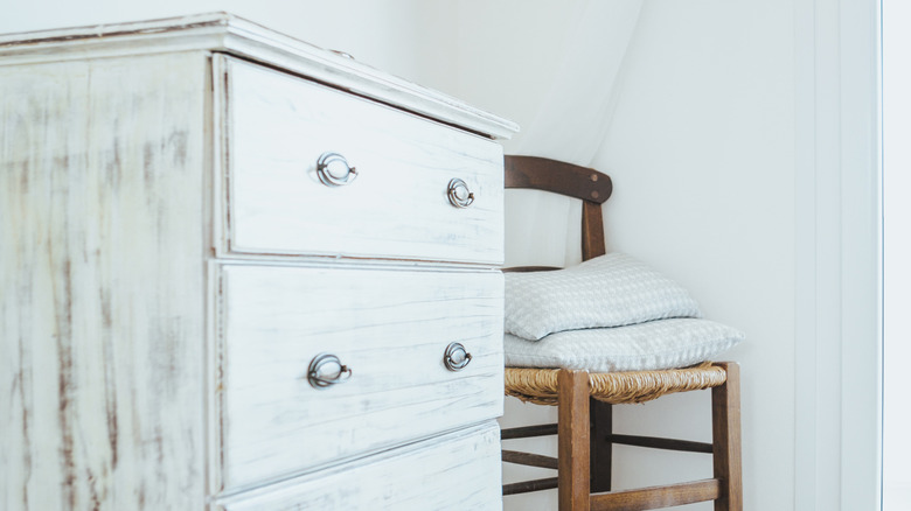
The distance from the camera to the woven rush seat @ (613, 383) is 1.809 metres.
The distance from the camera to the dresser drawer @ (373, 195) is 1.397 metres.
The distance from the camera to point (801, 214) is 2.155 metres.
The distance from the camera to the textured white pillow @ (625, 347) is 1.885 metres.
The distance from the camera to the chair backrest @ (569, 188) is 2.319 metres.
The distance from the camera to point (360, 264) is 1.392 metres.
